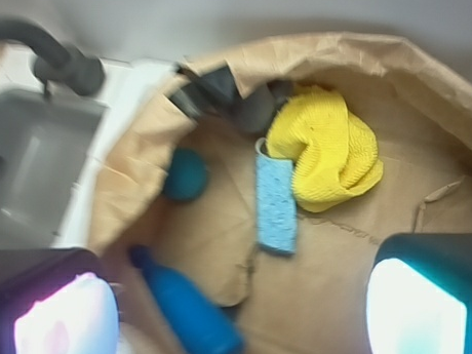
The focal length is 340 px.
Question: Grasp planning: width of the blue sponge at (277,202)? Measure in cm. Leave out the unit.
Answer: 2.7

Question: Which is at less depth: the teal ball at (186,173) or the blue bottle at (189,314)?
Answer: blue bottle

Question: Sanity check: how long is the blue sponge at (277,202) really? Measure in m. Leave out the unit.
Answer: 0.066

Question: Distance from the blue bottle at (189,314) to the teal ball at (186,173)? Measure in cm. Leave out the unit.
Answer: 9.7

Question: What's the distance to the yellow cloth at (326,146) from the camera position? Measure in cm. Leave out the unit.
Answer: 23.1

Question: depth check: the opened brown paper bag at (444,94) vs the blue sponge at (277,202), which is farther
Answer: blue sponge

